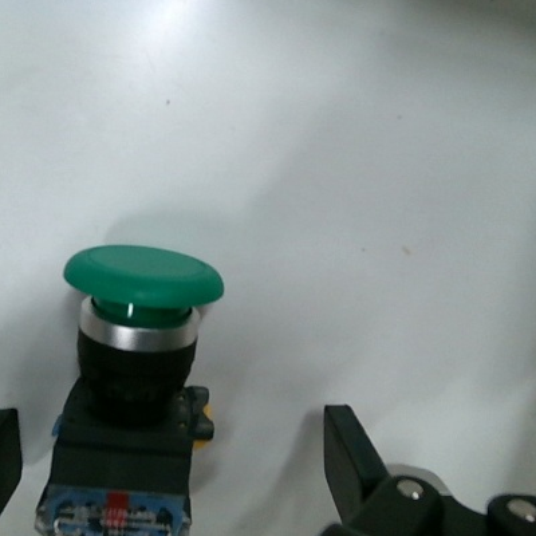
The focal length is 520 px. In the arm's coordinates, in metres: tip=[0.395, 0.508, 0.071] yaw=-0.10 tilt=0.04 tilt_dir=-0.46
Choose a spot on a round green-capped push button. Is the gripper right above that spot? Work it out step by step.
Round green-capped push button: at (127, 278)
Where the gripper would land: (172, 418)
Offset right in the picture ≈ -0.008 m
Offset up in the picture ≈ 0.056 m
Picture right, in the arm's axes = (cos(yaw), sin(yaw)) = (cos(-0.10), sin(-0.10)) = (0.995, -0.100)
Picture up, in the arm's axes = (-sin(yaw), cos(yaw)) = (0.100, 0.995)
Move = offset right × picture right + offset up × picture up = -0.008 × (0.995, -0.100) + 0.056 × (0.100, 0.995) = (-0.002, 0.057) m
New position = tip + move = (0.395, 0.508) + (-0.002, 0.057) = (0.393, 0.565) m
Distance to move = √((-0.002)² + 0.057²) = 0.057 m
Lined up (within 0.02 m)? 0.057 ≥ 0.02, so no
